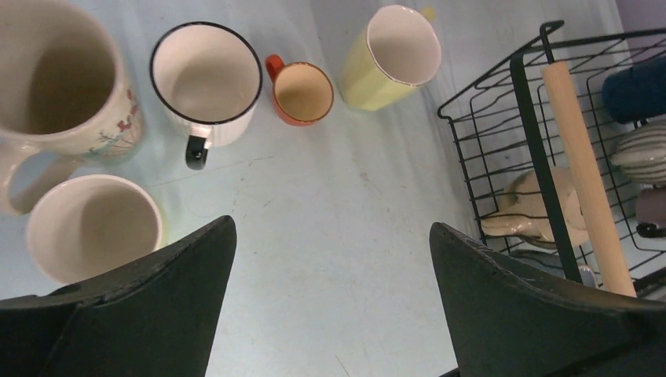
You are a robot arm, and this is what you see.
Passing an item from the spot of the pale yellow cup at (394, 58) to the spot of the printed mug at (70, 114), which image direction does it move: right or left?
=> Left.
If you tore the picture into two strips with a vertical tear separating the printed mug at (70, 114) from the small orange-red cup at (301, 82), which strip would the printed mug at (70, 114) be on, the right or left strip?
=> Left.
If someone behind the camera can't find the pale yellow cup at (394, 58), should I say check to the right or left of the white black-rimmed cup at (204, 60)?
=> Right.
